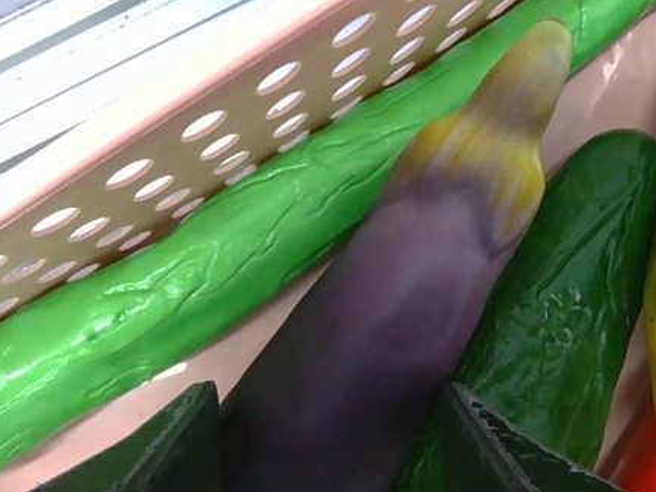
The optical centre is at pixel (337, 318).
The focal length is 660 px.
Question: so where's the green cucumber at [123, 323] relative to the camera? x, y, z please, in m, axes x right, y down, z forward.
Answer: (-0.047, 0.001, 0.146)

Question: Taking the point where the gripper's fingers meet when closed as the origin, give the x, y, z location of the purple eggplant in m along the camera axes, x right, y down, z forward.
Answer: (0.001, -0.003, -0.018)

